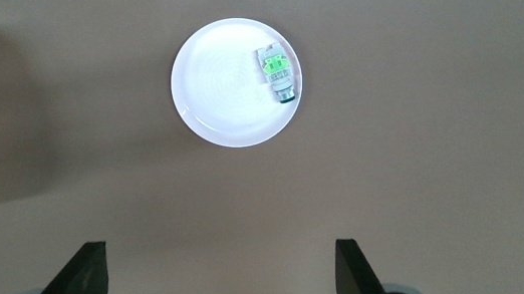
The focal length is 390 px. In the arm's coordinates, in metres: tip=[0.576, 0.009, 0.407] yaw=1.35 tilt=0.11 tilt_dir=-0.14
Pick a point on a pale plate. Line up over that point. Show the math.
Pale plate: at (221, 91)
Where the gripper would land: (234, 84)
Gap right in the image ≈ -0.018 m
Gap up in the image ≈ -0.011 m
Image right, in the arm's axes = (cos(yaw), sin(yaw)) = (cos(1.35), sin(1.35)) = (0.219, 0.976)
Image up, in the arm's axes = (-sin(yaw), cos(yaw)) = (-0.976, 0.219)
Move = gap right * image right + gap up * image up = -0.018 * (0.219, 0.976) + (-0.011) * (-0.976, 0.219) = (0.007, -0.020) m
New position = tip + move = (0.576, 0.009) + (0.007, -0.020) = (0.583, -0.011) m
Distance to move = sqrt(0.007^2 + (-0.020)^2) = 0.021 m
Lined up before moving (within 0.02 m)? 0.021 >= 0.02, so no
